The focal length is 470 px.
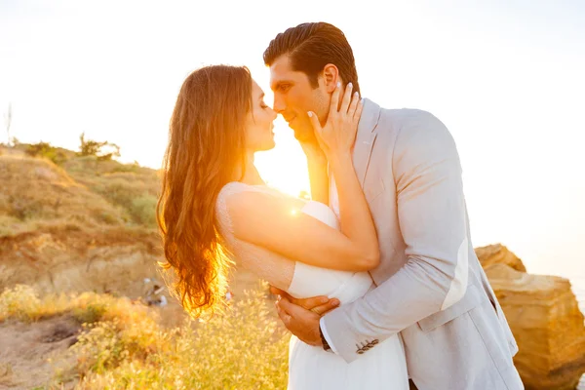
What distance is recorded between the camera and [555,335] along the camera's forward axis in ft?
24.2

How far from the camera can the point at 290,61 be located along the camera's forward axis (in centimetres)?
262

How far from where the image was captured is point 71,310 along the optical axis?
9.30 metres

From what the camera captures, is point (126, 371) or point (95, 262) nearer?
point (126, 371)

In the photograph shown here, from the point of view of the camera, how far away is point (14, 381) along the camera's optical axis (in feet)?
20.2

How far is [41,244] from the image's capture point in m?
14.8

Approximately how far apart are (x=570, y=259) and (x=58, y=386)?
26867mm

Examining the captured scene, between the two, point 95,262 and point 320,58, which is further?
point 95,262

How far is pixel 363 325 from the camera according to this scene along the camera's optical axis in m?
1.79

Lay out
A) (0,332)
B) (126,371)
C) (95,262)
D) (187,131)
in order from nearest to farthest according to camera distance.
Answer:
(187,131) → (126,371) → (0,332) → (95,262)

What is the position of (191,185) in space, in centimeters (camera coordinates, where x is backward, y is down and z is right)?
(-219, -4, -47)

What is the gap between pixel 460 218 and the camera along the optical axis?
176cm

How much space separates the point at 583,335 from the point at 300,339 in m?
7.85

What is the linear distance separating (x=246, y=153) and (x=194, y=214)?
43 cm

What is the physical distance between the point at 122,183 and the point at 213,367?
2450cm

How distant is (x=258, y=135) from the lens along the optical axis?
2.41 meters

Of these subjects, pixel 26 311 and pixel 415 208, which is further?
pixel 26 311

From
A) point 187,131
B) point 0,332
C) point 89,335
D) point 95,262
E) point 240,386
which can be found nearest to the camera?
point 187,131

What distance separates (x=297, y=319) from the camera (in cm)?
201

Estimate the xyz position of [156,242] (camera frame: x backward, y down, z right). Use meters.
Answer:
(-17.44, 1.77, -5.10)

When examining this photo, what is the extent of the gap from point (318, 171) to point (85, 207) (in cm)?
1947

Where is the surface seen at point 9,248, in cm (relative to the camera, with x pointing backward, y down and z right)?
(-1428, 163, -870)

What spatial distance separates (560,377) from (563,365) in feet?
0.68
